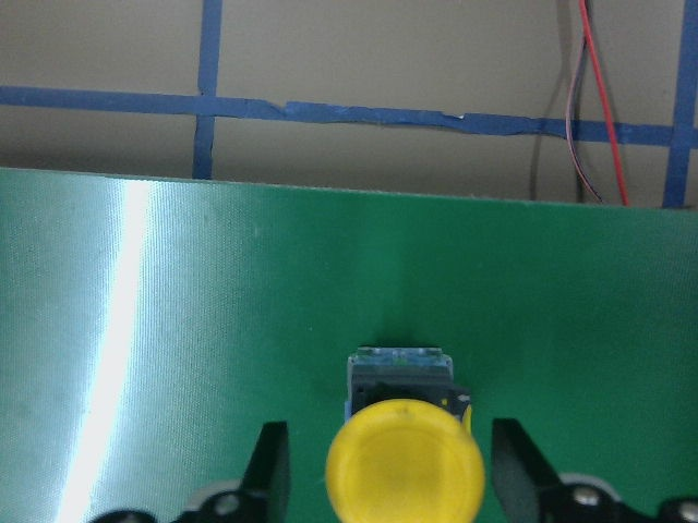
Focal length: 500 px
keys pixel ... not found
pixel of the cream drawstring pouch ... no cream drawstring pouch visible
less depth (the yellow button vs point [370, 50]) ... the yellow button
